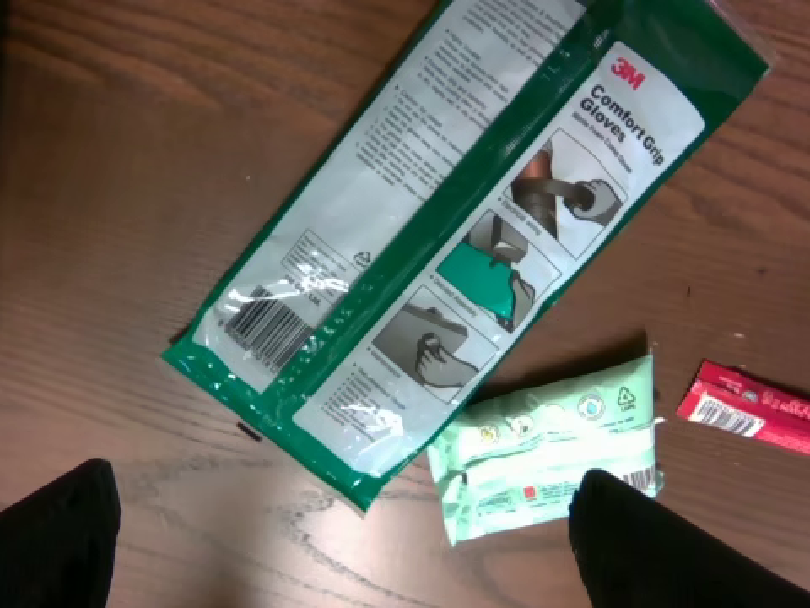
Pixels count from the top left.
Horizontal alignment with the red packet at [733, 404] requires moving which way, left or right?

right

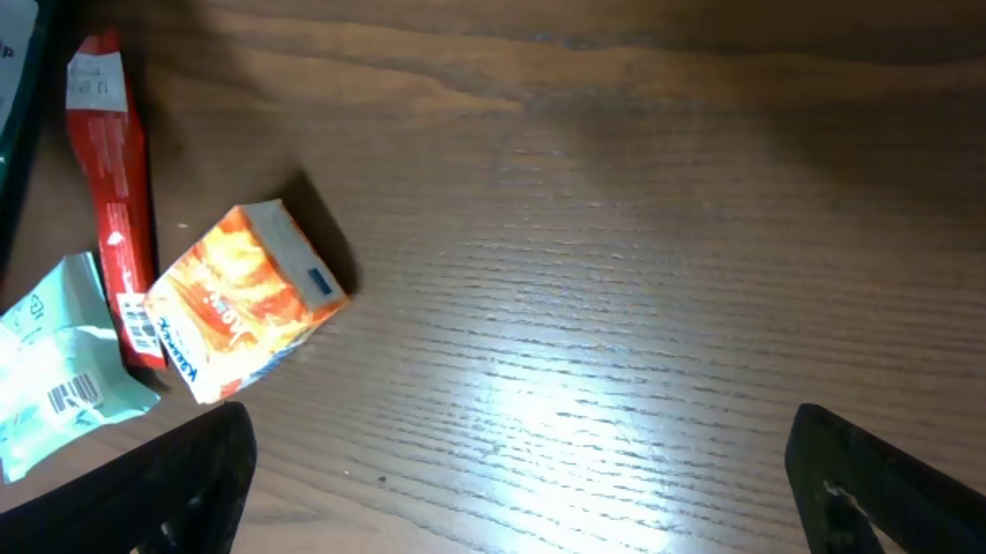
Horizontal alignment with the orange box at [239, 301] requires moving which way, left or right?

left

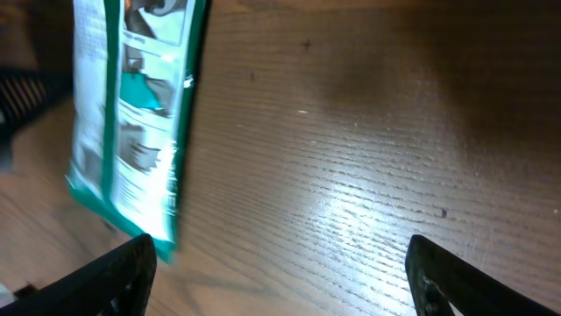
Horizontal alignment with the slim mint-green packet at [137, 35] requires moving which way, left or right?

left

